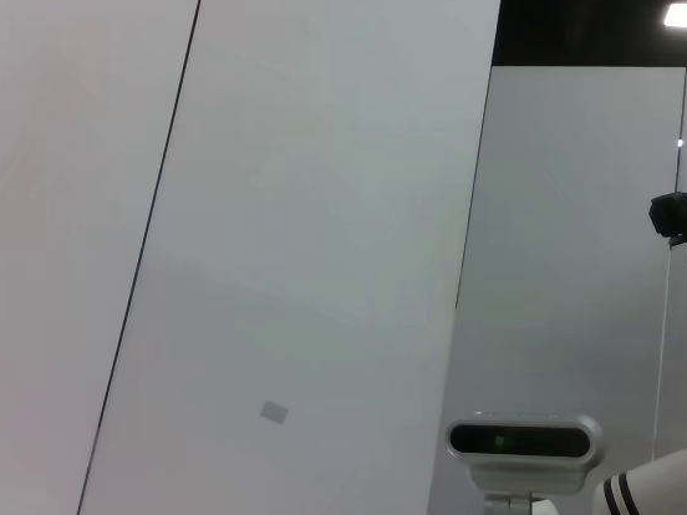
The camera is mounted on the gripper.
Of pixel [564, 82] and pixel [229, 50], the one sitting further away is pixel [564, 82].
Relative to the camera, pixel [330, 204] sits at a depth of 0.905 meters.
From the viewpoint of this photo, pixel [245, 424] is 0.857 meters away.
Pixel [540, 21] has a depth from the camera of 2.760 meters.
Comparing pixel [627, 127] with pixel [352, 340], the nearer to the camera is pixel [352, 340].
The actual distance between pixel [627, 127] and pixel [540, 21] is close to 1.637 meters.
